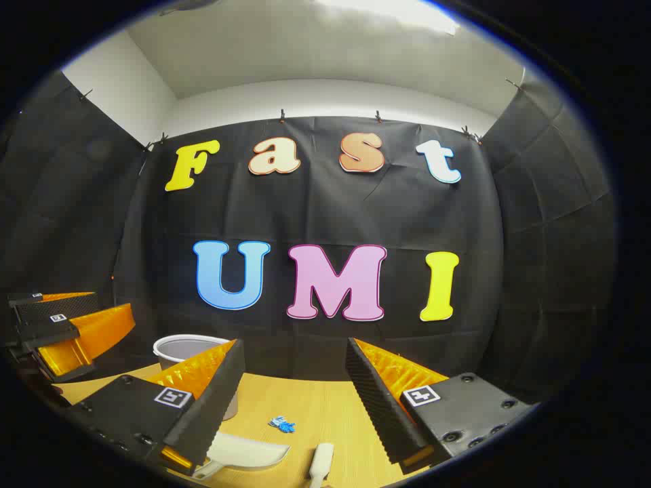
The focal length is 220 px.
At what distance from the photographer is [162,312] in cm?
70.8

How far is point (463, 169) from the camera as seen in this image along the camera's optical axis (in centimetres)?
82.0

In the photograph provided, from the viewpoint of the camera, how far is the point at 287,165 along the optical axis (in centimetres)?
82.6

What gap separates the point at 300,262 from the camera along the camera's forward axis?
2.463ft

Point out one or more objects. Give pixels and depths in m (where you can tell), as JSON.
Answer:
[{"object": "desktop", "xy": [322, 407], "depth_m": 0.479}, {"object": "pale broom", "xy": [322, 462]}, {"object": "white dustpan", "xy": [247, 453]}, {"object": "grey ribbed garbage bin", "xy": [179, 348], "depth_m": 0.421}]

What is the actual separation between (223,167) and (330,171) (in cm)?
47.4

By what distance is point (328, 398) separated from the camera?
0.53 m

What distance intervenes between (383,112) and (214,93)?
1.23 metres

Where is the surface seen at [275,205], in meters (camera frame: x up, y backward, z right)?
(0.169, -0.794, -0.185)

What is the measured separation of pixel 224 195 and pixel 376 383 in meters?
0.90

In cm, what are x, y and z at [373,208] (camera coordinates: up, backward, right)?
(14.8, -78.1, 18.0)

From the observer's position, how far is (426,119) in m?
0.97

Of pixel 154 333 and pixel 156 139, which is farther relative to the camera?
pixel 156 139

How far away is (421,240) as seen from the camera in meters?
0.76

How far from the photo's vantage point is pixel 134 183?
801mm

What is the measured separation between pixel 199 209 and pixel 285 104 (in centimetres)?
86.9
